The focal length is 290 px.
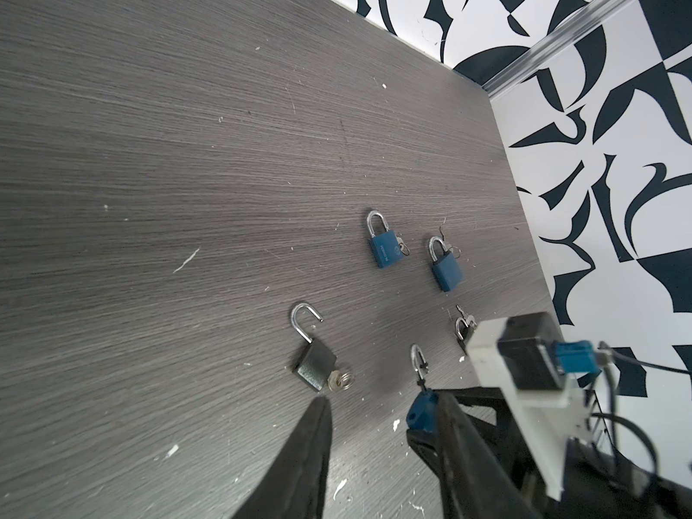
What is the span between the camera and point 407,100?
458 millimetres

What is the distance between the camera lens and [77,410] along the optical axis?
0.615ft

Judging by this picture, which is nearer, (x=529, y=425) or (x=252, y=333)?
(x=529, y=425)

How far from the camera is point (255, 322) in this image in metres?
0.250

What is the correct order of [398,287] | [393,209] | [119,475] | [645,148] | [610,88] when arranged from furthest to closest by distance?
[610,88], [645,148], [393,209], [398,287], [119,475]

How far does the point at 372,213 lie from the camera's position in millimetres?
340

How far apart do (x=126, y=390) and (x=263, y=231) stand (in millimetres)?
137

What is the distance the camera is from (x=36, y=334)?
0.186 metres

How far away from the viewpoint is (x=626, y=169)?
523mm

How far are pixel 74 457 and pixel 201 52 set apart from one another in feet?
0.970

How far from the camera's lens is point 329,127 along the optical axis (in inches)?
13.65

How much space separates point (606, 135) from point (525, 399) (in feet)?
2.216

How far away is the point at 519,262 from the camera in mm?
558

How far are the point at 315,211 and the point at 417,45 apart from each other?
1.522 feet

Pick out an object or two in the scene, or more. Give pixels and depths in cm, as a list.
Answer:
- black padlock (314,363): 25.6 cm

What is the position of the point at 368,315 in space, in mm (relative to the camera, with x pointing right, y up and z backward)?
(27, -55, -314)

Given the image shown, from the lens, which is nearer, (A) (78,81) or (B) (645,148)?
(A) (78,81)

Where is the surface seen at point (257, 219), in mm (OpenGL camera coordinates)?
(-77, 34, -271)
